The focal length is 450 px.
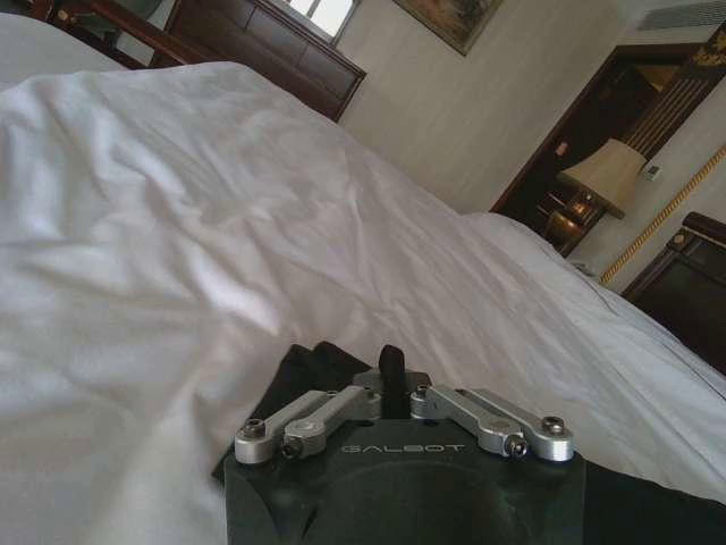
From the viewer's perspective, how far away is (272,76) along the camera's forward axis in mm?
2848

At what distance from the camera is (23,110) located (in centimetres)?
34.3

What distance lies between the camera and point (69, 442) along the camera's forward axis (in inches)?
6.78

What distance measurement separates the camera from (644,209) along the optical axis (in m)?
2.50

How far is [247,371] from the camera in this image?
0.860ft

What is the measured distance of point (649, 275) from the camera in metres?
2.20

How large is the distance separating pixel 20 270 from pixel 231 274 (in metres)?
0.12

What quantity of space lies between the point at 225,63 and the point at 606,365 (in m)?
1.28

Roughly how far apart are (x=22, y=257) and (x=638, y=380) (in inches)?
39.13

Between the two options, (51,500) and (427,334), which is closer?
(51,500)

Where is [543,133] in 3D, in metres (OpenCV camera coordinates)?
(1.480, -1.211, 3.703)

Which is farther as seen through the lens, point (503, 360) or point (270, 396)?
point (503, 360)

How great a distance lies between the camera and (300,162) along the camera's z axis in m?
0.77

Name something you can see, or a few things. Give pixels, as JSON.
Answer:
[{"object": "black cloth", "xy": [297, 369]}]

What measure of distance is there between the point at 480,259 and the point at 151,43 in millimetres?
1200

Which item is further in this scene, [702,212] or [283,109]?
[702,212]

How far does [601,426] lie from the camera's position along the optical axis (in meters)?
0.59

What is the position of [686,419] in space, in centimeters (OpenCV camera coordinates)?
(56.3, 24.6, 77.9)
